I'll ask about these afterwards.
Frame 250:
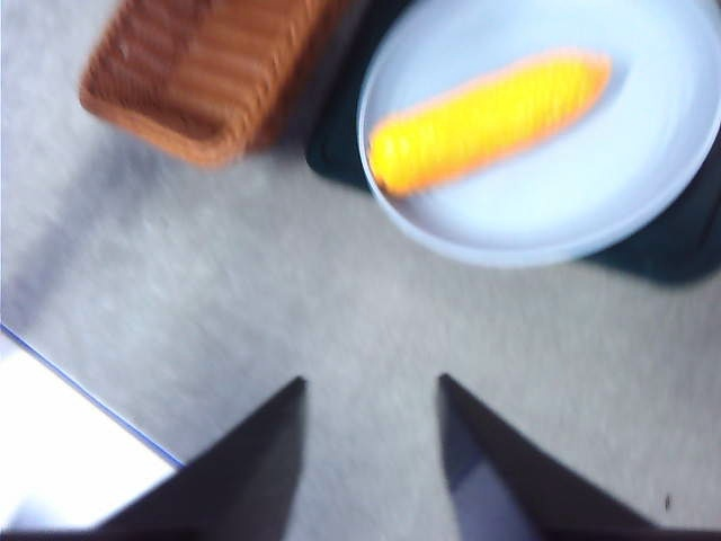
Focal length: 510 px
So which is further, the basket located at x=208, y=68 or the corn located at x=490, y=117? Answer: basket
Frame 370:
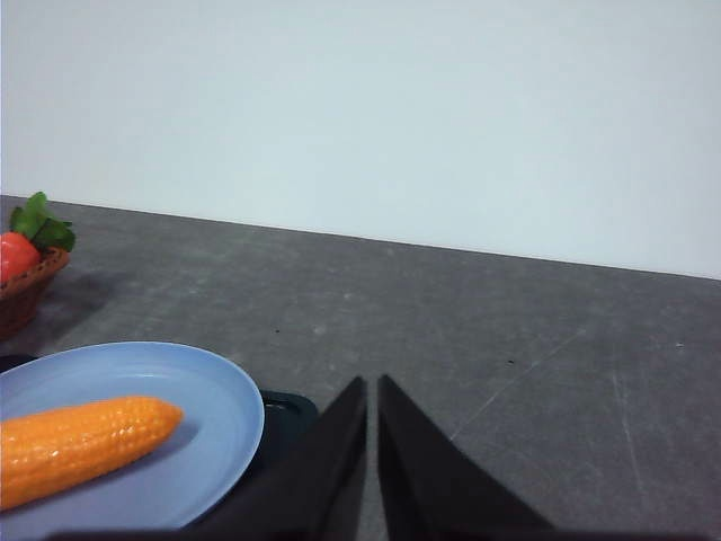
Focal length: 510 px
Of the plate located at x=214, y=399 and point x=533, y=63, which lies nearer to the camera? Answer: plate located at x=214, y=399
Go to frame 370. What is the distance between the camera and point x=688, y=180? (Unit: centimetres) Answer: 67.0
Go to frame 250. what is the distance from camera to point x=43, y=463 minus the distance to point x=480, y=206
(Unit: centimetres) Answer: 10.6
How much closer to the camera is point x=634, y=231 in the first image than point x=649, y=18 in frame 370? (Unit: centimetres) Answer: 33.1
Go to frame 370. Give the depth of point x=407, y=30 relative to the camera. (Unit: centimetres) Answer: 64.2
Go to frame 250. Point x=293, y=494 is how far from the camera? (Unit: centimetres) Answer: 10.8
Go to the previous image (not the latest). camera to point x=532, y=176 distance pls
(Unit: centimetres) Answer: 30.1
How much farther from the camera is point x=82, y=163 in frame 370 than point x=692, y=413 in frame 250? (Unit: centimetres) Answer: 51.8
